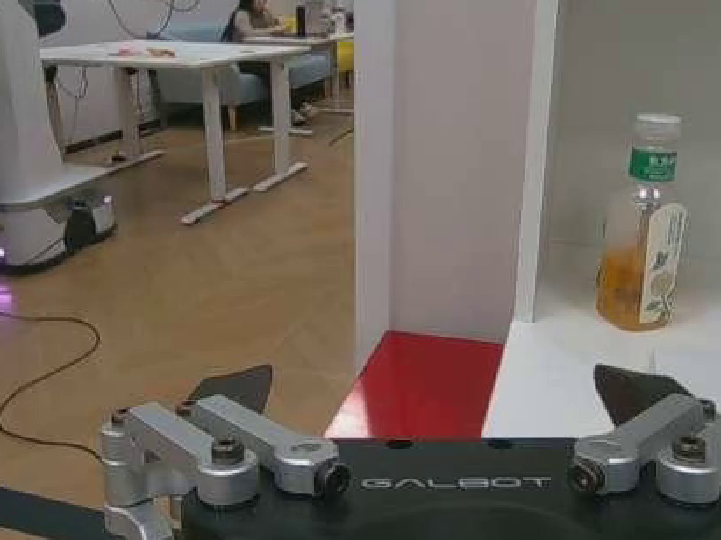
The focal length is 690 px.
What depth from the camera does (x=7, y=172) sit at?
2559 millimetres

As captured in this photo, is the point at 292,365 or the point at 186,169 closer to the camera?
the point at 292,365

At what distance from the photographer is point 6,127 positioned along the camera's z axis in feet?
8.190

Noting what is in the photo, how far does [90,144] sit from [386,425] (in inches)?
167.13

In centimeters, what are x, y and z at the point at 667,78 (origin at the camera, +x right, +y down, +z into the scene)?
(35.3, -22.1, 75.6)

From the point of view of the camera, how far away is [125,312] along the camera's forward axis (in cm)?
237.7

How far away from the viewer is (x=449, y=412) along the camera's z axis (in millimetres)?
797

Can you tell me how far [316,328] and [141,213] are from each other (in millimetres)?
1493

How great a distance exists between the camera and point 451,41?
82.7 cm

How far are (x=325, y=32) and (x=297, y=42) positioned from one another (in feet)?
2.507

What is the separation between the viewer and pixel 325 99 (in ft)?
20.142

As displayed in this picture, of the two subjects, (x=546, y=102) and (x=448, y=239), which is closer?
(x=546, y=102)

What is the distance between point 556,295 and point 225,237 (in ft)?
8.101

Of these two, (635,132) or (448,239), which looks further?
(448,239)

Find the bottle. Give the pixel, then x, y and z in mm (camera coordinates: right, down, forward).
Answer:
(642,244), at (258, -23, 614)

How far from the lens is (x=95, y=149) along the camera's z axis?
174.73 inches

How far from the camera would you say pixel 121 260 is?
280.1cm

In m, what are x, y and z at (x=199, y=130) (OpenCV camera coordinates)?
(-1.192, -1.045, 5.131)
